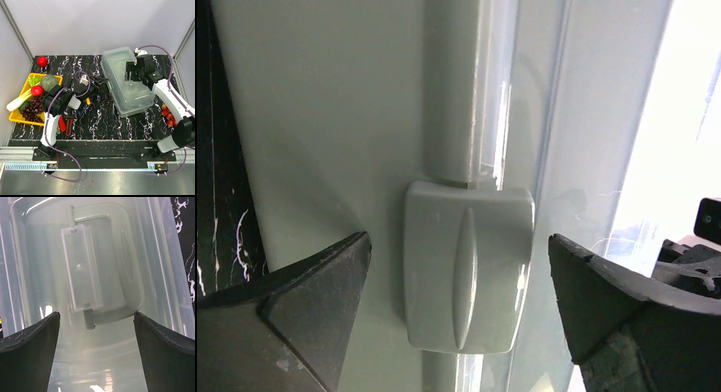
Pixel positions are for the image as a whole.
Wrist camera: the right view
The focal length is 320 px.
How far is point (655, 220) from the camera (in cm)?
17.3
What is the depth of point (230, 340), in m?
0.061
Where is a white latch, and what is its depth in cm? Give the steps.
Location: (467, 266)
Edge pixels: (404, 266), (527, 272)
Apparent size = √((527 - 404)² + (272 - 266)²) = 123 px
Physical size ≈ 5.5 cm
Depth = focal length × physical size / apparent size = 320 × 5.5 / 123 = 14.3 cm
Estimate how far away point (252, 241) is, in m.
0.160
